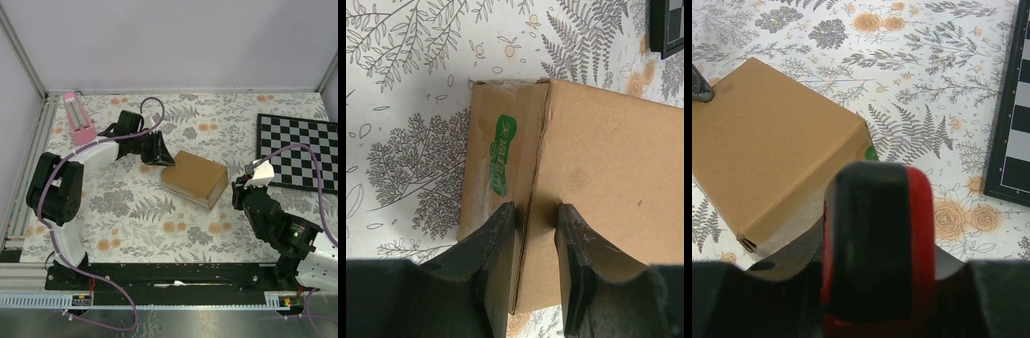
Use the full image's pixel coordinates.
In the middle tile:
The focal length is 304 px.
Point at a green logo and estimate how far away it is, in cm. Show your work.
Pixel: (500, 155)
Opposite edges: (495, 191), (507, 115)
Apparent span = √((507 − 495)² + (191 − 115)²) = 77 px
Actual span ≈ 4.4 cm
Depth = focal length × actual span ÷ apparent span = 304 × 4.4 ÷ 77 = 17.4 cm
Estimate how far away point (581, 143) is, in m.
0.146
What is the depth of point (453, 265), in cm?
7.2
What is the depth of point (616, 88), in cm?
33.7
